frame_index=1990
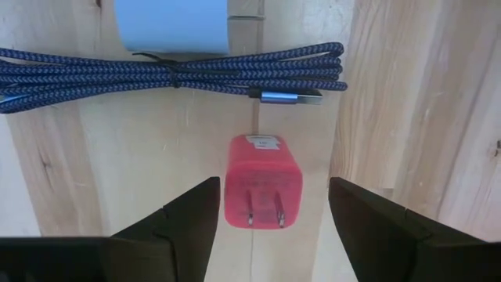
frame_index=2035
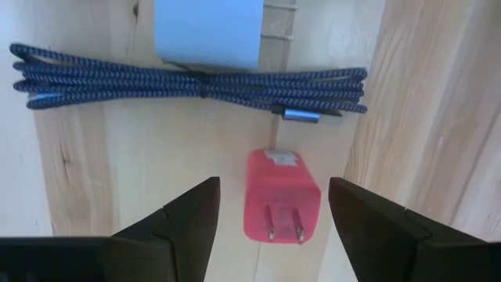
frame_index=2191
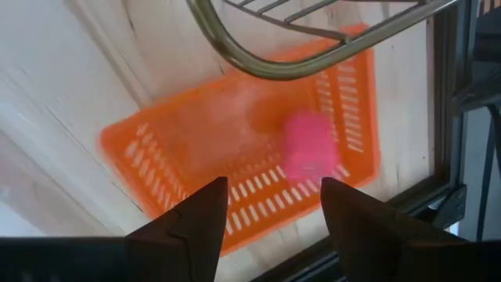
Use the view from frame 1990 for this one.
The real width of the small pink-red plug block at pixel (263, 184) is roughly 3.3 cm.
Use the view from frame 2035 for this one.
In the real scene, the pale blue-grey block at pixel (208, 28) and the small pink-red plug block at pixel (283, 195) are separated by 7.7 cm, point to point.
